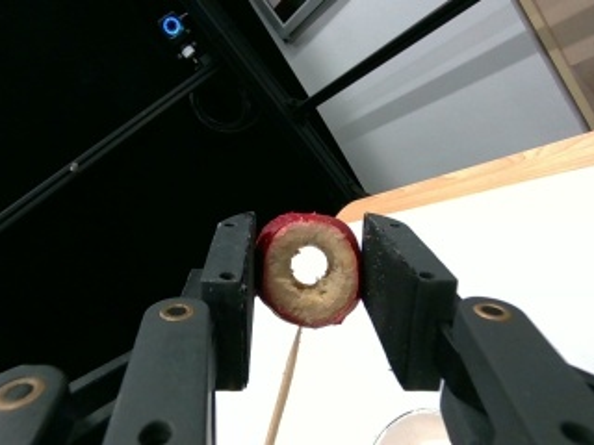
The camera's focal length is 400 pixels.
viewer distance to the spot at pixel column 264, row 167 = 1.47 m
distance between the spot at pixel column 567, row 356 and the spot at pixel column 468, row 149 = 1.44 m
the spot at pixel column 333, row 306 compared to the spot at pixel column 162, row 201, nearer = The spot at pixel column 333, row 306
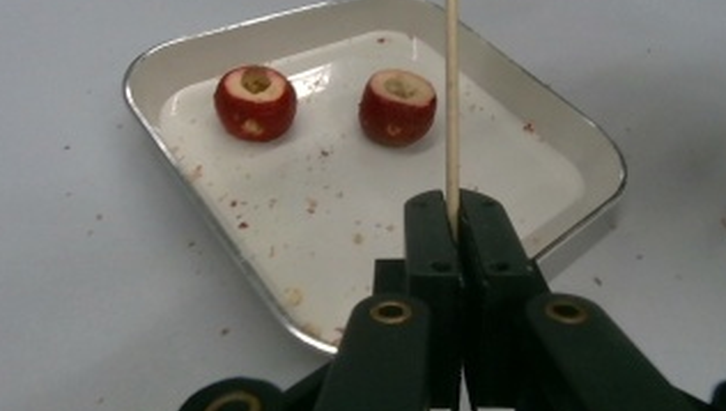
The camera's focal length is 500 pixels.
viewer distance to the spot at pixel column 531, row 244 = 0.17 m
distance between the spot at pixel column 612, row 306 and the spot at pixel column 531, row 244 = 0.03 m
the spot at pixel column 157, row 83 compared to the spot at pixel column 143, row 37, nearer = The spot at pixel column 157, row 83
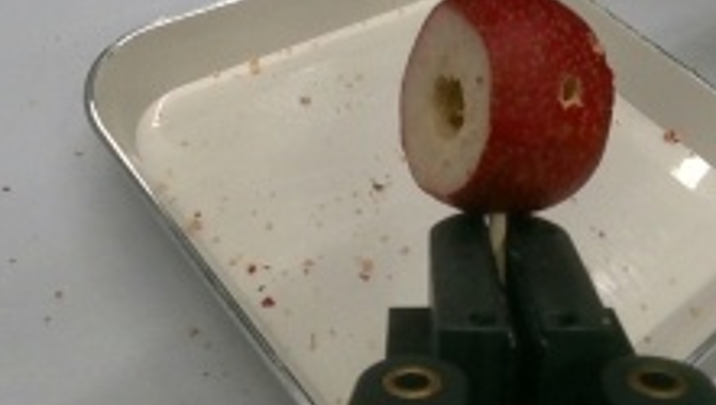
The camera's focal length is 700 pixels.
viewer distance to the spot at pixel column 490, row 312 = 0.08 m
distance between the spot at pixel column 234, row 89 and the spot at pixel column 659, row 98 = 0.13 m
the spot at pixel column 27, row 160 compared to the spot at pixel column 513, row 85, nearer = The spot at pixel column 513, row 85
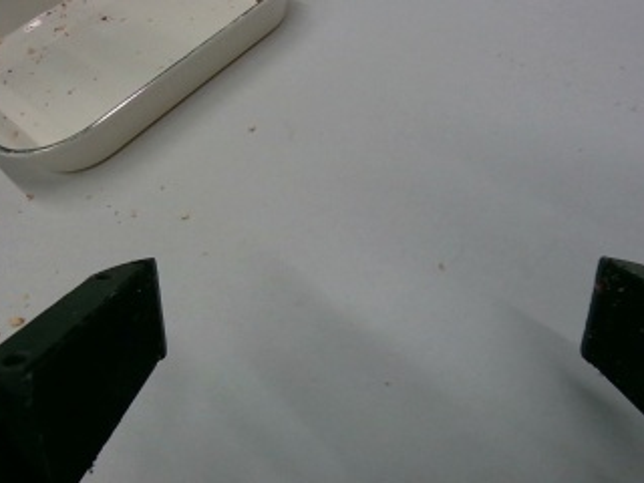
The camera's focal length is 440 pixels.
viewer distance to the spot at pixel column 626, row 433 = 0.09 m
distance between the spot at pixel column 95, row 331 and the spot at pixel column 626, row 433 = 0.11 m
the spot at pixel column 232, row 155 compared to the spot at pixel column 276, row 329, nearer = The spot at pixel column 276, row 329
